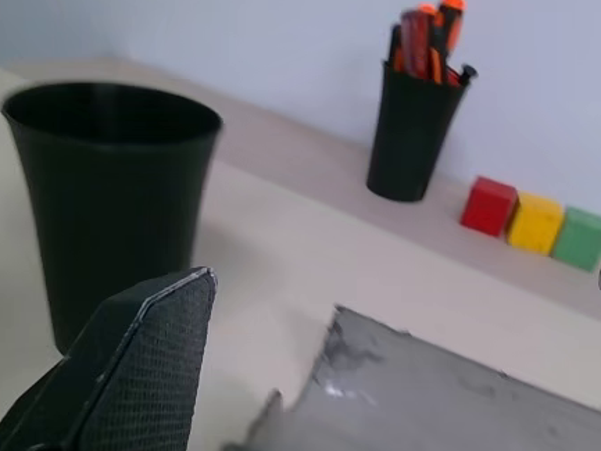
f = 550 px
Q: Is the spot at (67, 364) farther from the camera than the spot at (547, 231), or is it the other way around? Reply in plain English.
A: the spot at (547, 231)
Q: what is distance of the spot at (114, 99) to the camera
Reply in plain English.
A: Looks like 26.6 cm.
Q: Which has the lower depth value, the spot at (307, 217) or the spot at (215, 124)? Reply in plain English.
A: the spot at (215, 124)
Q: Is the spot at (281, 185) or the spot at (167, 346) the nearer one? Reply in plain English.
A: The spot at (167, 346) is closer to the camera.
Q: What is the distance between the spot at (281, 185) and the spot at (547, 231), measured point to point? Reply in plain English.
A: Straight line: 23.8 cm.
